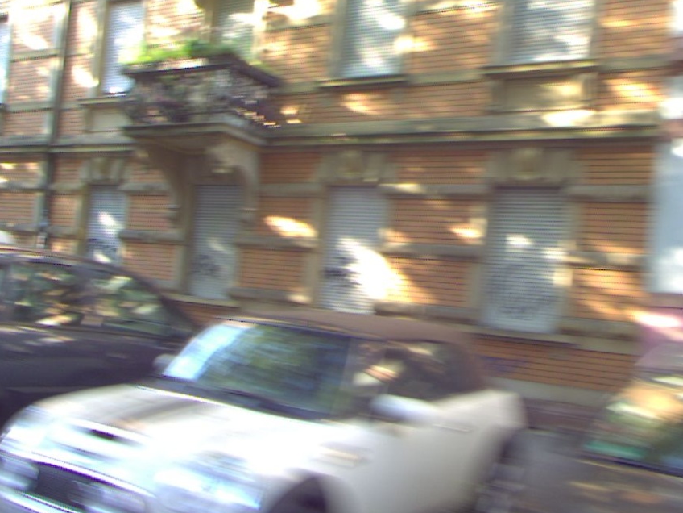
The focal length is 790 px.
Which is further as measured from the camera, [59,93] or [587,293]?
[59,93]

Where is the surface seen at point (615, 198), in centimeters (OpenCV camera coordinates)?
(344, -71, 988)

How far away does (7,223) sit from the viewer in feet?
55.1

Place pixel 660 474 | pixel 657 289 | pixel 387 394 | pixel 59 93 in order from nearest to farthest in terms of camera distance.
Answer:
pixel 660 474, pixel 387 394, pixel 657 289, pixel 59 93

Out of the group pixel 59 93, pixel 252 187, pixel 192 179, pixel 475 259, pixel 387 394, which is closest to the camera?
pixel 387 394

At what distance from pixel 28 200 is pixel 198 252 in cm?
459

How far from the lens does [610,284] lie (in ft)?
32.3

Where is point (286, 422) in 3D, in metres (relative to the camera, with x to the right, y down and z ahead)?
(-0.27, 0.79, 3.90)

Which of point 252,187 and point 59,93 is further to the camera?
point 59,93

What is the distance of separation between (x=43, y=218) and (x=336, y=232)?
6.79 metres

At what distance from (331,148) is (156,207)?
12.7 feet

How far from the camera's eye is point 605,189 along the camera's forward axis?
32.7 ft

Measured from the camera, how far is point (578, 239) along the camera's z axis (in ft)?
33.2

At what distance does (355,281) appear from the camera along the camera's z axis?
12205 mm

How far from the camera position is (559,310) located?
10222 millimetres

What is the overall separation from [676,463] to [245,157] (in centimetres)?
1014

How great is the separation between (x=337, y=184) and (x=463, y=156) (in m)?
2.14

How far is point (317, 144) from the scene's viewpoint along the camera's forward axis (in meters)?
12.4

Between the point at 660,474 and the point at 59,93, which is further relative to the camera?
the point at 59,93

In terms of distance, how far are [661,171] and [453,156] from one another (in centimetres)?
286

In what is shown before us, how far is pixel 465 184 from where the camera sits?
11.1 meters

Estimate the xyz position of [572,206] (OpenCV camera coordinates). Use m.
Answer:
(2.99, -0.61, 10.23)

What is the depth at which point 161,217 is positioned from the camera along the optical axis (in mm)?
14470
